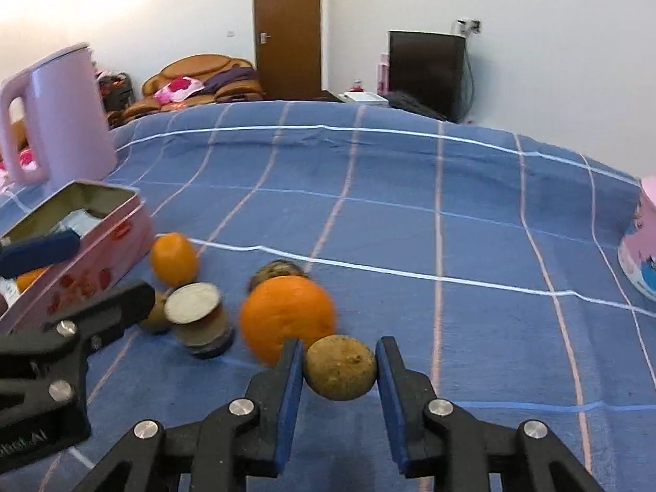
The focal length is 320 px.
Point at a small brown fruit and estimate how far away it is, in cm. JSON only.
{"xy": [340, 368], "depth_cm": 10.5}
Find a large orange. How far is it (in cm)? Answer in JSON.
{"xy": [287, 316], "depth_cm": 14.0}
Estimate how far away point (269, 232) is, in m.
0.250
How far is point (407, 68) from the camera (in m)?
1.605
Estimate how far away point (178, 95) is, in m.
2.620
